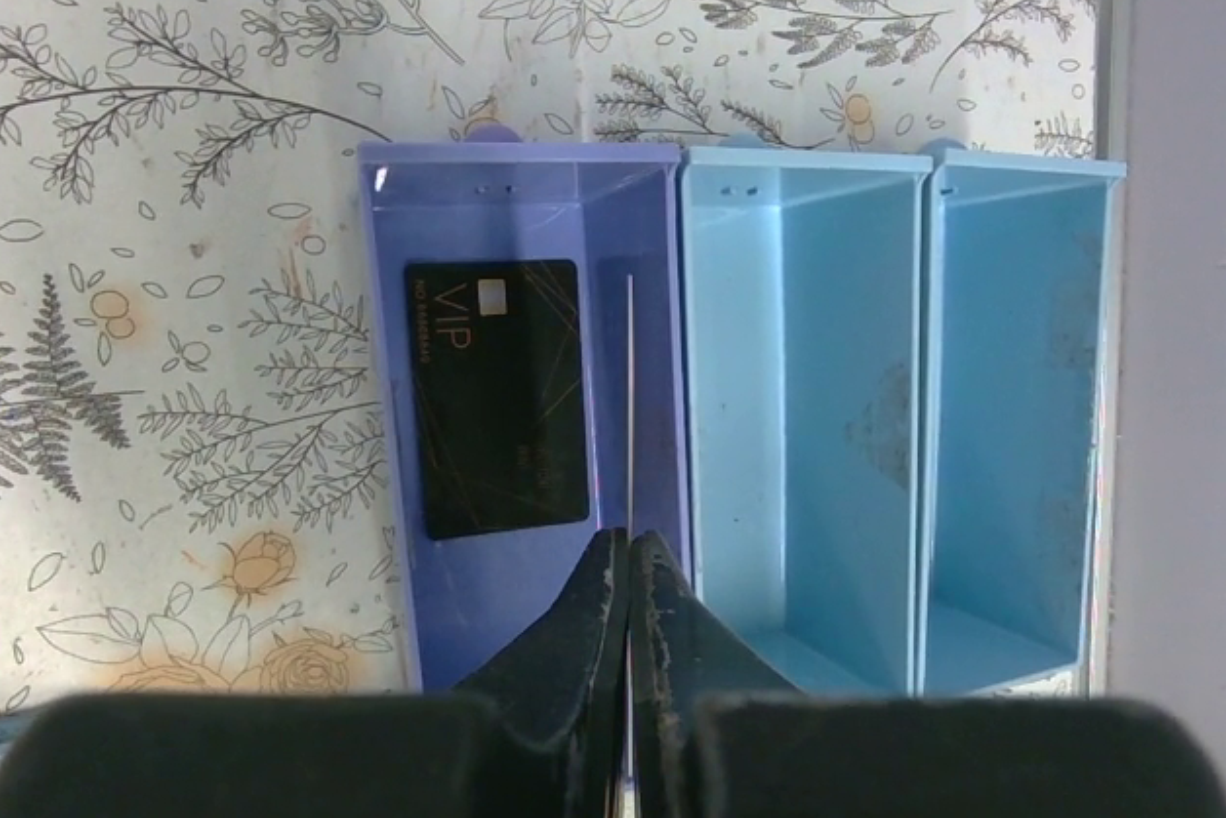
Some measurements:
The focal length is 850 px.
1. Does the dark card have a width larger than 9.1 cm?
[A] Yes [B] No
B
